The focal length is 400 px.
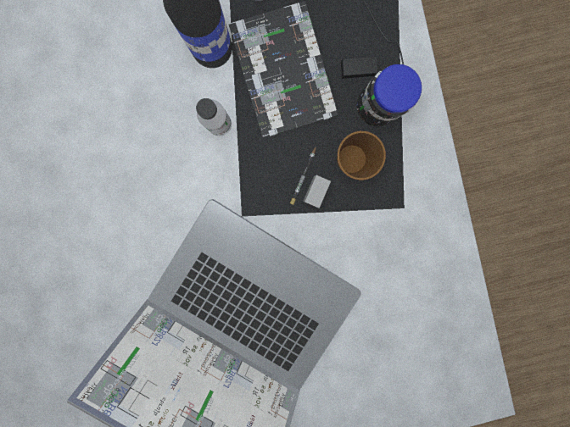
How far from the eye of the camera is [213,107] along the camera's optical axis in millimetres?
600

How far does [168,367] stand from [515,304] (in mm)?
1526

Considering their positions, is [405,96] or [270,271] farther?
[270,271]

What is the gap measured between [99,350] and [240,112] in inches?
20.92

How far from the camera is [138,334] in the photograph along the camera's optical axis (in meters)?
0.700

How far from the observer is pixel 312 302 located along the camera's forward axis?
76.1cm

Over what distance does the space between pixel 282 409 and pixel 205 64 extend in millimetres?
644

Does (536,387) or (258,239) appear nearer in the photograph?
(258,239)

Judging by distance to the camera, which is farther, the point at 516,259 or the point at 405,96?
the point at 516,259

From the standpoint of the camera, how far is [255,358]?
2.511 ft

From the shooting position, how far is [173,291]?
2.470ft

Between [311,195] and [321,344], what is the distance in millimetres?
291

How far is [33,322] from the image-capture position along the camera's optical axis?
76.2 cm

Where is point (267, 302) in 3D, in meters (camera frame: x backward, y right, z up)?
(-0.759, -0.034, -0.171)

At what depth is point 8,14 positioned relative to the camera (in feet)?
2.378

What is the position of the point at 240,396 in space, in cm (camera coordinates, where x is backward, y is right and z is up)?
(-70.8, -8.0, -32.7)

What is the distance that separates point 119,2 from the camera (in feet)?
2.389
